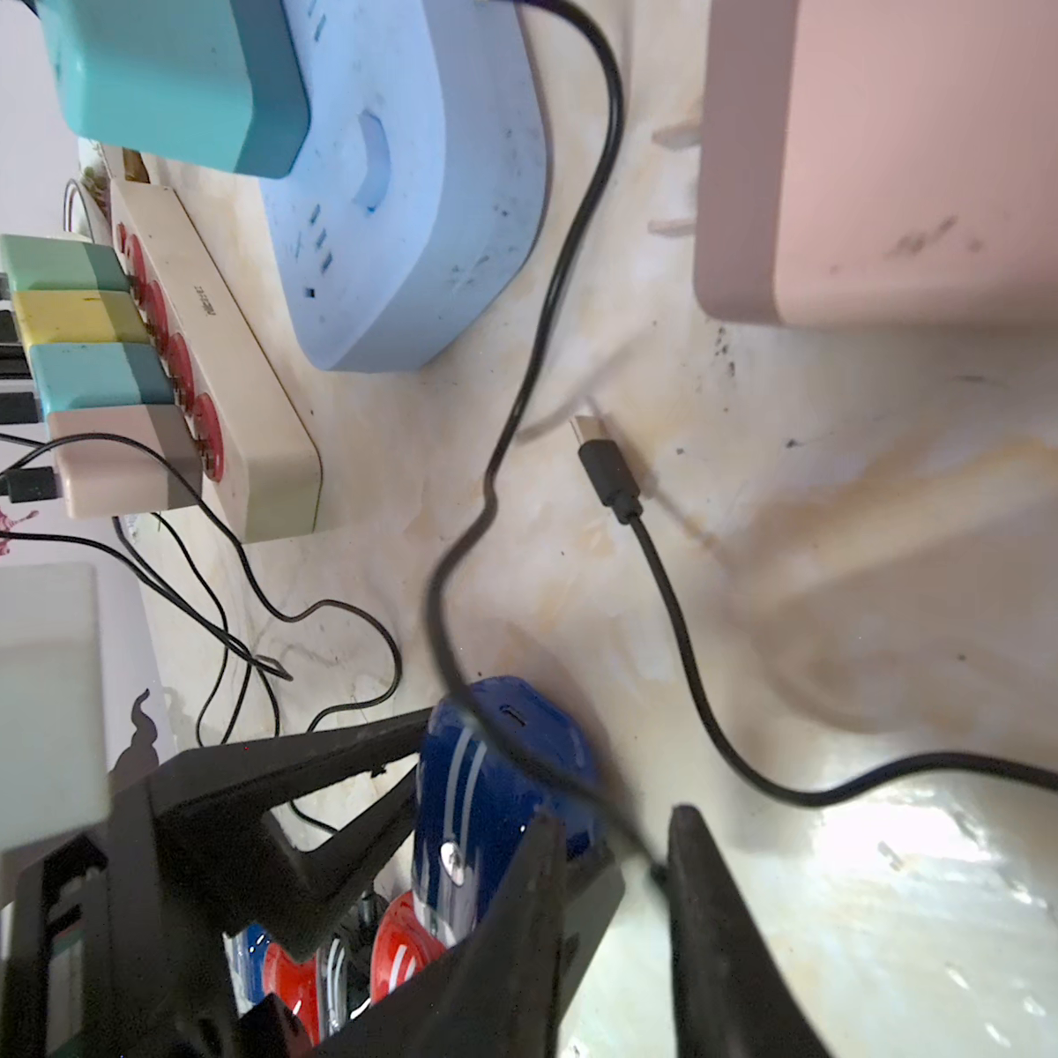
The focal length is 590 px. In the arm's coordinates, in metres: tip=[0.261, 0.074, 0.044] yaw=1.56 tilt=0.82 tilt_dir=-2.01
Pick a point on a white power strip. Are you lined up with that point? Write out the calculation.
White power strip: pixel (245, 424)
Where the gripper would land if lowered vertically: (740, 759)
Gap right in the picture ~ -0.232 m
Gap up in the picture ~ 0.059 m
Picture right, in the arm's axes = (cos(yaw), sin(yaw)) = (cos(1.56), sin(1.56)) = (0.011, 1.000)
Picture up, in the arm's axes = (-sin(yaw), cos(yaw)) = (-1.000, 0.011)
Move = gap right * picture right + gap up * picture up = -0.232 * (0.011, 1.000) + 0.059 * (-1.000, 0.011) = (-0.062, -0.231) m
Goal = tip + move = (0.261, 0.074) + (-0.062, -0.231) = (0.199, -0.157) m
Length of the move = sqrt((-0.062)**2 + (-0.231)**2) = 0.239 m
Lined up (within 0.02 m)? 0.239 >= 0.02, so no
